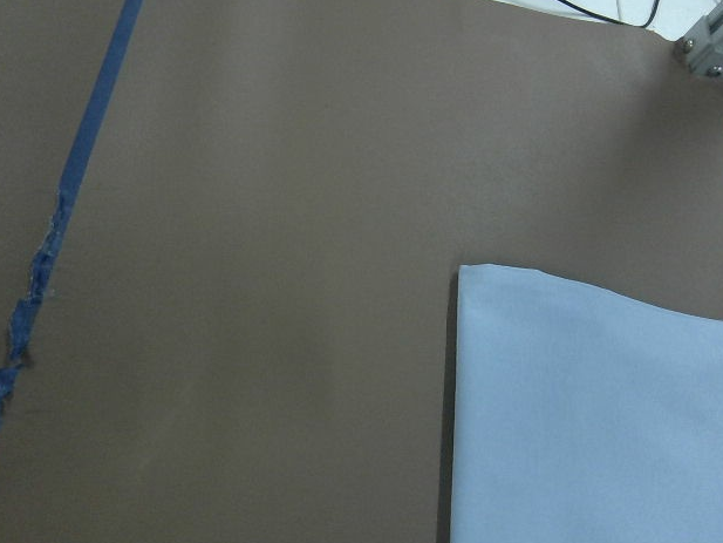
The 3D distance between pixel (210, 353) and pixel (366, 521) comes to 105 millimeters.
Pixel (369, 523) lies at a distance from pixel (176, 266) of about 152 millimeters.
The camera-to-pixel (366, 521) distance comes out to 244 millimeters.
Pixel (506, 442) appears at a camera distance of 268 millimeters.
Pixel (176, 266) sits 270 millimeters from the camera.
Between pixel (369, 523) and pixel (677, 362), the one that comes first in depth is pixel (369, 523).
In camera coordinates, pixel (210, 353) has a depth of 258 millimeters.
